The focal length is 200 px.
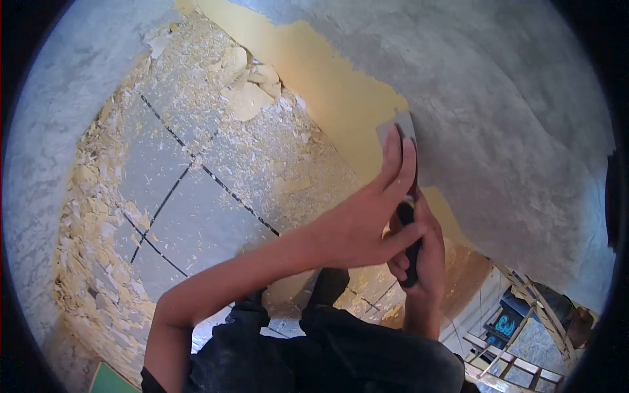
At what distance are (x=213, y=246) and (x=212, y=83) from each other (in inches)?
15.89

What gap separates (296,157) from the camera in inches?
18.45

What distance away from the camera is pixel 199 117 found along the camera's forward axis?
394 millimetres

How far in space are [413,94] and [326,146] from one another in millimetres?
322

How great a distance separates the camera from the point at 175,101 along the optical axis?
0.363 meters

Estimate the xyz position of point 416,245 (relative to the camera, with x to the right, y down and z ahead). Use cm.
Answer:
(12.2, 5.2, 20.8)

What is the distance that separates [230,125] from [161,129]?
0.187 meters

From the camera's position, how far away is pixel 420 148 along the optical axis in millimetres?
208

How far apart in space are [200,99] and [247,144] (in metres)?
0.172

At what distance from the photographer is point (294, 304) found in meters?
0.552

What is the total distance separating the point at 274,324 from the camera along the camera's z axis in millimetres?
558

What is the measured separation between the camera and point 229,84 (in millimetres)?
382

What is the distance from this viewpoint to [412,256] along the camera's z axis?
208 millimetres

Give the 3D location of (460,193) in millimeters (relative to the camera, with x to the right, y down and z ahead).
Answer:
(183, -9, 198)

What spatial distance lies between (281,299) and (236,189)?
34.2cm

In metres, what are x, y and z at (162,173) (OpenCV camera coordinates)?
(-0.373, -0.070, 0.398)

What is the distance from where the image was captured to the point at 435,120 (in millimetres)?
157

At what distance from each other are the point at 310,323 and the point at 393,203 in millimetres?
474
